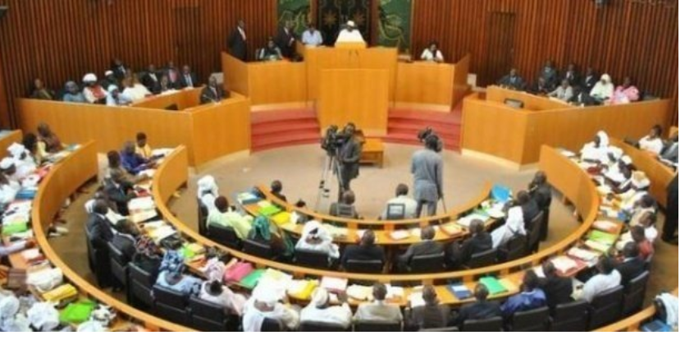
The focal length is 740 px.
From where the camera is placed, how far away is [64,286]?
23.5 feet

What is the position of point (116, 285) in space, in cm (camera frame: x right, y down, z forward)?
(-262, 133, 855)

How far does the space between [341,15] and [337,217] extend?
8.64 metres

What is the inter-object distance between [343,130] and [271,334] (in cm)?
756

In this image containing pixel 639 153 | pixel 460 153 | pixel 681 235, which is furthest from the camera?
pixel 460 153

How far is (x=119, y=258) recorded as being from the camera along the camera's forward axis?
796 centimetres

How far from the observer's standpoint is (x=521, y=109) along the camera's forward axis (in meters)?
12.6

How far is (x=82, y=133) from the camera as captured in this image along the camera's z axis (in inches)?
494

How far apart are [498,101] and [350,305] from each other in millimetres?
7766

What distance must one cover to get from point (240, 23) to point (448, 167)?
18.6 feet

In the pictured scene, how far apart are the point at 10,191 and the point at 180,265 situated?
3331mm

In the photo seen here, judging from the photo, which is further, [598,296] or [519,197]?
[519,197]

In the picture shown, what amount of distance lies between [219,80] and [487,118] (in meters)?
6.33

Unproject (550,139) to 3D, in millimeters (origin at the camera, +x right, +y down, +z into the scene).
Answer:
(3542, -525, 12633)

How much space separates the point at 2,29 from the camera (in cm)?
1228

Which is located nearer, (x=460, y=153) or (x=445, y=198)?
(x=445, y=198)

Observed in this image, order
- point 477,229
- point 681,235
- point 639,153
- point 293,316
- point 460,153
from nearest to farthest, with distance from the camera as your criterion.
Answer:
point 681,235 → point 293,316 → point 477,229 → point 639,153 → point 460,153

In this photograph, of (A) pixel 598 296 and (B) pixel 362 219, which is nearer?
(A) pixel 598 296

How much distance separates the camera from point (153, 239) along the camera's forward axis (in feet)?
27.3

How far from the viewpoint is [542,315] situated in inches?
266

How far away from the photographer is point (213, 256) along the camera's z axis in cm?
782

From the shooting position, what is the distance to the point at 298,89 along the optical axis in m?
15.0

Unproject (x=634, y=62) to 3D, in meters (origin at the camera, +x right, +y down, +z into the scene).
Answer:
(5.50, -2.02, 13.95)
